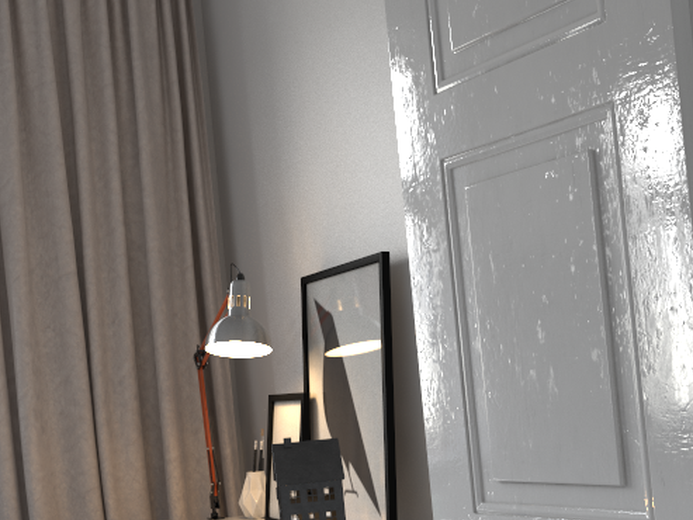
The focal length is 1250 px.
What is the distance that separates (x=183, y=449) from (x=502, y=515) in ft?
5.47

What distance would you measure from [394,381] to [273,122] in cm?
94

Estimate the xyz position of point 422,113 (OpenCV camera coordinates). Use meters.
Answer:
(0.13, -0.25, 2.20)

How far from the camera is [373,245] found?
278cm

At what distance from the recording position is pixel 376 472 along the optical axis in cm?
264

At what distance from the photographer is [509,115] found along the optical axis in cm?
200

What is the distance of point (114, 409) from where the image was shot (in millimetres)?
3507

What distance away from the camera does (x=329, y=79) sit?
297cm

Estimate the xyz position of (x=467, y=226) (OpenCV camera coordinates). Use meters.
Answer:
(0.20, -0.05, 2.11)

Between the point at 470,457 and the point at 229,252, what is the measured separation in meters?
1.78

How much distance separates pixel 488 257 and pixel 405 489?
2.67 feet

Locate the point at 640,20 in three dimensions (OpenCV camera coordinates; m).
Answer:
(0.40, -0.33, 1.76)

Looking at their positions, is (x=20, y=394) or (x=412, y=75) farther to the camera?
(x=20, y=394)

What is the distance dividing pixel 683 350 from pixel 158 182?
2.21 meters

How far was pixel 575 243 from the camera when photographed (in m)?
1.88

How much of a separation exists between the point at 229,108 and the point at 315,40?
71 cm

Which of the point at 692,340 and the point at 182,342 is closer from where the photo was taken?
the point at 692,340

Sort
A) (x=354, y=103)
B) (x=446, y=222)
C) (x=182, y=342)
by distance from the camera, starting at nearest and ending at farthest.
1. (x=446, y=222)
2. (x=354, y=103)
3. (x=182, y=342)

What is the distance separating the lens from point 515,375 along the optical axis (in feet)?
6.57

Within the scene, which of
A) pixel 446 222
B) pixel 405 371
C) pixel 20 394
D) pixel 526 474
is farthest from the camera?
pixel 20 394

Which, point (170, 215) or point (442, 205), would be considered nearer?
point (442, 205)

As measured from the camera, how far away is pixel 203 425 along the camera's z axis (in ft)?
11.7

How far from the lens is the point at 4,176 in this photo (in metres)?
3.45
